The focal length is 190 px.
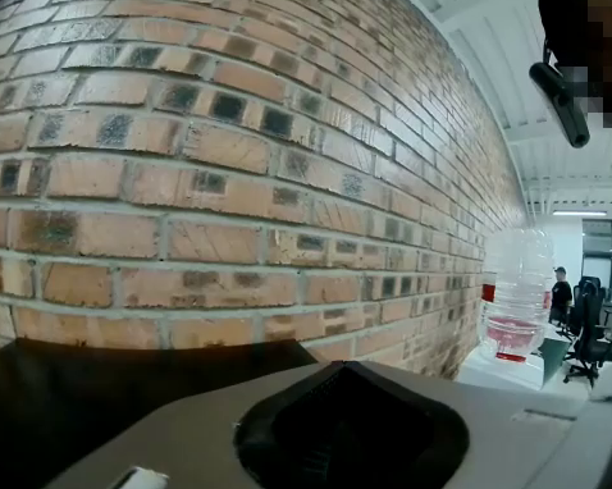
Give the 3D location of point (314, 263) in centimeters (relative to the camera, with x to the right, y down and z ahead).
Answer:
(1.3, 2.9, 30.0)

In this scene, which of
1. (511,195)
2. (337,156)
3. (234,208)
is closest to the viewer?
(234,208)

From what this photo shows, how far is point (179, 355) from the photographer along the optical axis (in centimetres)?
19.5

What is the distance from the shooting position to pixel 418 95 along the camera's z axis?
437 mm

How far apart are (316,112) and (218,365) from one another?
39.2cm

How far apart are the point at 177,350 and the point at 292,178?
0.278 metres

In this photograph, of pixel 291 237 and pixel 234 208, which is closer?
pixel 234 208

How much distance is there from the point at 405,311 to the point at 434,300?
0.154 metres

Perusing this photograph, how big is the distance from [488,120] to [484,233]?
37.26 inches

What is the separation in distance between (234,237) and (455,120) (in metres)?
0.883

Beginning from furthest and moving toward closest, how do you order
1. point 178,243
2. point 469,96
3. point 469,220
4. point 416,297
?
point 469,96
point 469,220
point 416,297
point 178,243

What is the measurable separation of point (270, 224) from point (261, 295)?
98mm

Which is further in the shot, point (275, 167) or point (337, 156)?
point (337, 156)

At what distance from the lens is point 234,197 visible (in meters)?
0.247

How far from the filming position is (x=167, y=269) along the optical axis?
212 millimetres

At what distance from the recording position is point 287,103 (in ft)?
0.893

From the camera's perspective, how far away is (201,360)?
0.195 m

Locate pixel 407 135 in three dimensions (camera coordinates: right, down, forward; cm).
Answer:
(24.2, -27.9, 40.6)

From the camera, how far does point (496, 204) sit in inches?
33.54

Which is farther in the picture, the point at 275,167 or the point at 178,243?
the point at 275,167

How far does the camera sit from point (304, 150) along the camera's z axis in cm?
28.8

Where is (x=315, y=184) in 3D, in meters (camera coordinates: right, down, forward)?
(0.014, -0.094, 0.298)

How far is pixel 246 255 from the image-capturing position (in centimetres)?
25.5
